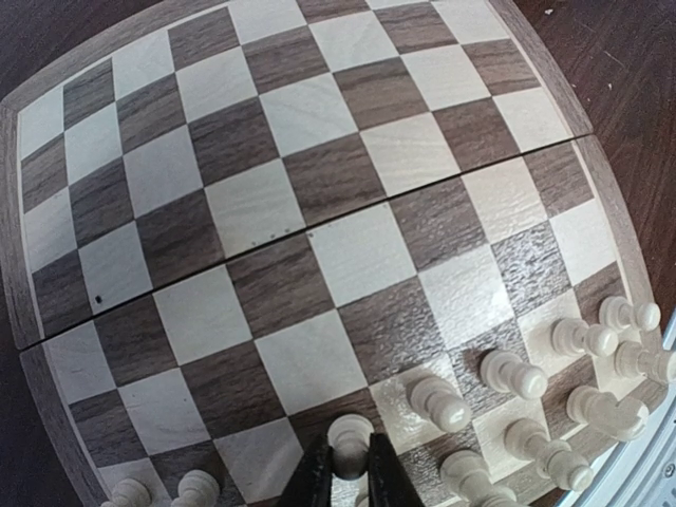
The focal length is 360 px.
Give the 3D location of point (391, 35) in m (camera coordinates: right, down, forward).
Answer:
(0.019, -0.100, 0.133)

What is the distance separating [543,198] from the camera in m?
0.129

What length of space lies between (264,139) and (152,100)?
0.057 metres

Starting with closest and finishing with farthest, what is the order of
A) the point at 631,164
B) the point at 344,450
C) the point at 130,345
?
the point at 344,450 < the point at 130,345 < the point at 631,164

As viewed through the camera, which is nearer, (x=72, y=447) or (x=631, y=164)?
(x=72, y=447)

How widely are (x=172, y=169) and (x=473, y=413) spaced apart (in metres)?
0.147

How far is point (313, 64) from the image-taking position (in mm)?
129

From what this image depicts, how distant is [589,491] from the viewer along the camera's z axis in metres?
0.142

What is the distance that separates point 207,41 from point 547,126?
0.155 meters

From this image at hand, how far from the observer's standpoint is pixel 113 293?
0.116 meters

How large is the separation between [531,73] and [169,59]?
0.166 meters

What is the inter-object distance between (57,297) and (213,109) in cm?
10.2

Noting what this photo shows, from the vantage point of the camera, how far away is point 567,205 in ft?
0.424

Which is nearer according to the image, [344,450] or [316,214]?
[344,450]

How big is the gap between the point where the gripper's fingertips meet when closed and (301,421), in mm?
29

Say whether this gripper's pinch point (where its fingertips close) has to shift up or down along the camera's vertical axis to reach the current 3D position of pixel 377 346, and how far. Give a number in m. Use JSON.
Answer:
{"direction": "up", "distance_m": 0.024}

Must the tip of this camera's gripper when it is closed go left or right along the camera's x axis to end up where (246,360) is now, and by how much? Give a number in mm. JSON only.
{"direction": "left", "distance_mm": 36}

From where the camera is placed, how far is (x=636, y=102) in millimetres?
168

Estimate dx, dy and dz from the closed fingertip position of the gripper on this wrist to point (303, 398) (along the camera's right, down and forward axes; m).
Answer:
(-0.016, -0.006, 0.024)

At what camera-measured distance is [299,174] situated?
0.124 meters

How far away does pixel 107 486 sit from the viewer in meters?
0.108

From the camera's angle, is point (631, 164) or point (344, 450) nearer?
point (344, 450)

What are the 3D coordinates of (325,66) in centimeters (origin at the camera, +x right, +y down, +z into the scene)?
(-0.9, -8.1, 12.9)

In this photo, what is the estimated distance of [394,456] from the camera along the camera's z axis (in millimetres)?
78

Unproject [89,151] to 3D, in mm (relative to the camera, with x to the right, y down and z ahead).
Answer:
(-112, -49, 121)

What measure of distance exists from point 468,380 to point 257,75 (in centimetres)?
14.5

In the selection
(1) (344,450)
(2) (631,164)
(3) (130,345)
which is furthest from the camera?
(2) (631,164)
